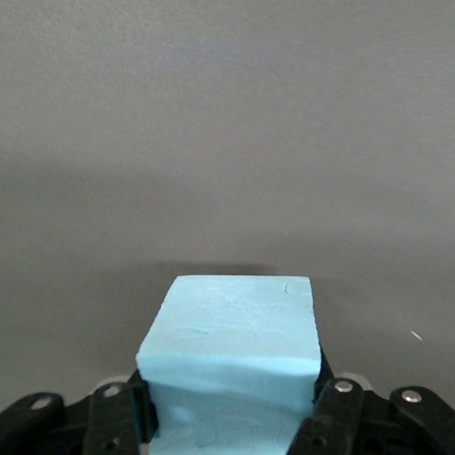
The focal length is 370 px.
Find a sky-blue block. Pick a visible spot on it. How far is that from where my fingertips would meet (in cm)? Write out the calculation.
Where the fingertips would meet: pixel (239, 370), depth ~ 16.4 cm
Sky-blue block: pixel (228, 357), depth ~ 12.2 cm
Ahead = object depth - fingertip depth = 12.2 - 16.4 = -4.2 cm
Right of the fingertips ~ -0.1 cm
Down from the fingertips ~ -2.0 cm
Straight-line distance = sqrt(ahead**2 + right**2 + down**2) = sqrt((-4.2)**2 + (-0.1)**2 + (-2.0)**2) = 4.7 cm
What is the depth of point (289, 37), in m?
0.174
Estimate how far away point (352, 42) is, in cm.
17.4
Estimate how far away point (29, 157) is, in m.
0.192
